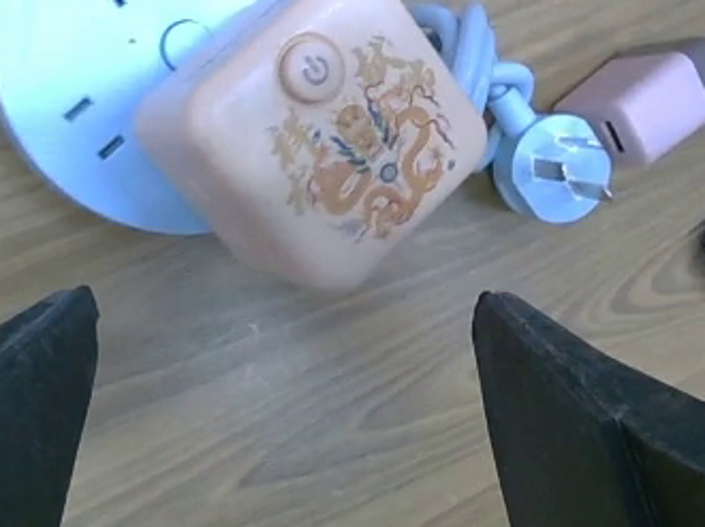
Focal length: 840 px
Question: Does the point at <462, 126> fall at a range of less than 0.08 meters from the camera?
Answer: No.

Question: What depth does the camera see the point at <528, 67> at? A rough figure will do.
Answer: About 0.30 meters.

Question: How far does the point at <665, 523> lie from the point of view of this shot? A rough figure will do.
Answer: About 0.08 meters.

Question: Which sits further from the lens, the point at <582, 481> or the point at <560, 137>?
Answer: The point at <560, 137>.

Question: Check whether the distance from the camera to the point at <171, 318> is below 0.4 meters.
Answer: Yes.

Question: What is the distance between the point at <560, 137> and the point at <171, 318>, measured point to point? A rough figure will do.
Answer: About 0.14 meters.

